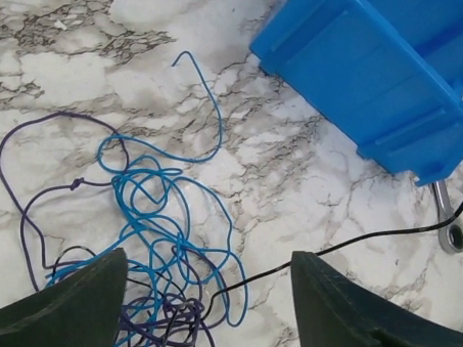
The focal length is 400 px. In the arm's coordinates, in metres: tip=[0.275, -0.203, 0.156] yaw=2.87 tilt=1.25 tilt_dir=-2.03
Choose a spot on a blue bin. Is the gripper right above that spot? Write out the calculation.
Blue bin: at (381, 42)
Where the gripper would land: (117, 299)
Offset right in the picture: about 0.159 m
Offset up in the picture: about 0.193 m
Picture right, in the arm's axes = (cos(yaw), sin(yaw)) = (cos(2.87), sin(2.87)) = (-0.963, 0.268)
Picture up, in the arm's axes = (-sin(yaw), cos(yaw)) = (-0.268, -0.963)
Move = offset right * picture right + offset up * picture up = 0.159 * (-0.963, 0.268) + 0.193 * (-0.268, -0.963) = (-0.205, -0.143) m
New position = tip + move = (0.275, -0.203) + (-0.205, -0.143) = (0.070, -0.346) m
Length of the move = sqrt((-0.205)^2 + (-0.143)^2) = 0.250 m
Lined up (within 0.02 m)? 0.250 >= 0.02, so no
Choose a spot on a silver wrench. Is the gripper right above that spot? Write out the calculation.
Silver wrench: at (452, 234)
Where the gripper would land: (117, 299)
Offset right in the picture: about 0.380 m
Offset up in the picture: about 0.092 m
Picture right, in the arm's axes = (cos(yaw), sin(yaw)) = (cos(2.87), sin(2.87)) = (-0.963, 0.268)
Picture up, in the arm's axes = (-sin(yaw), cos(yaw)) = (-0.268, -0.963)
Move = offset right * picture right + offset up * picture up = 0.380 * (-0.963, 0.268) + 0.092 * (-0.268, -0.963) = (-0.391, 0.013) m
New position = tip + move = (0.275, -0.203) + (-0.391, 0.013) = (-0.116, -0.190) m
Length of the move = sqrt((-0.391)^2 + 0.013^2) = 0.391 m
Lined up (within 0.02 m)? 0.391 >= 0.02, so no
